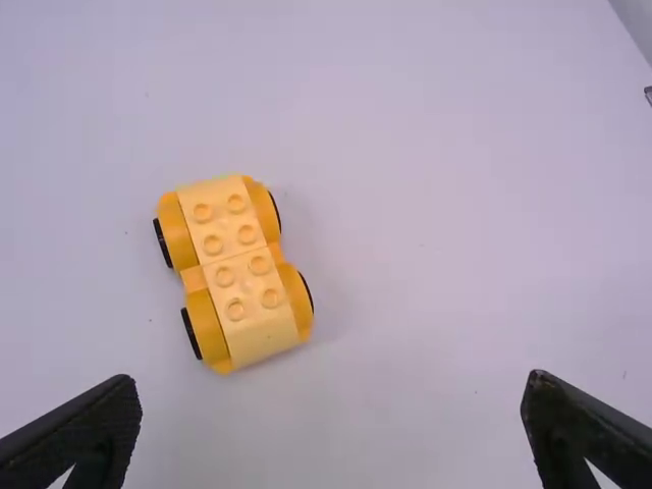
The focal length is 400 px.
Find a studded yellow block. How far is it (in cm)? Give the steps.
Pixel: (248, 311)
Edges: (199, 182), (265, 358)
Size in pixels = √((265 − 199)² + (358 − 182)²) = 188 px
Physical size ≈ 9.0 cm
Depth = focal length × physical size / size in pixels = 400 × 9.0 / 188 = 19.1 cm
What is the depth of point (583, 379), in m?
0.25
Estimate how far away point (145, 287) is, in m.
0.21
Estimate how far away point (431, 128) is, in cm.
28.4
